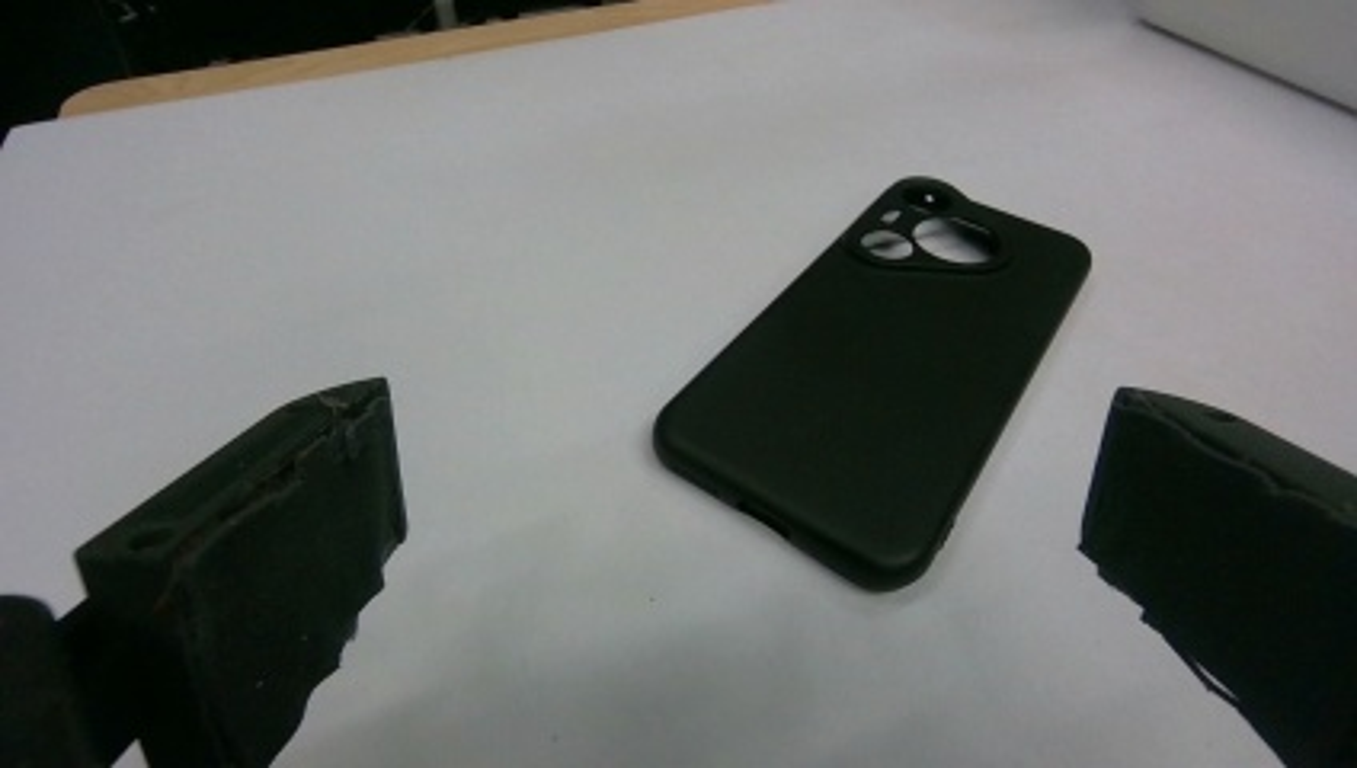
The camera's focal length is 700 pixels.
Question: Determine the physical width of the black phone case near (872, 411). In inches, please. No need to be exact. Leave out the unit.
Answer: 3

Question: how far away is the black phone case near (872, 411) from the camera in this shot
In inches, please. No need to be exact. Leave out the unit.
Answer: 7

